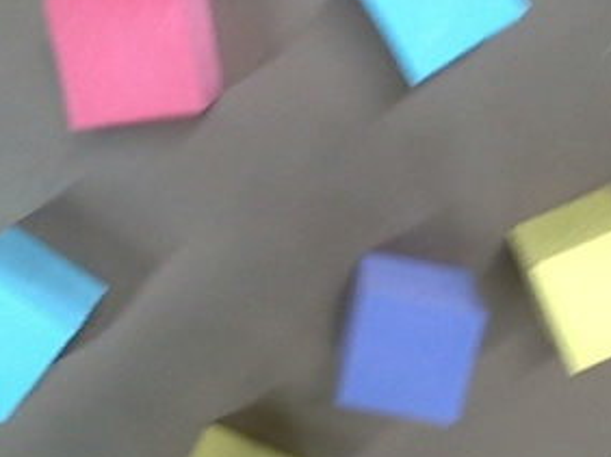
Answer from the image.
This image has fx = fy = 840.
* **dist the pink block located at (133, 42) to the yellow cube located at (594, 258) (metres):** 0.234
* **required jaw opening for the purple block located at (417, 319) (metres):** 0.065
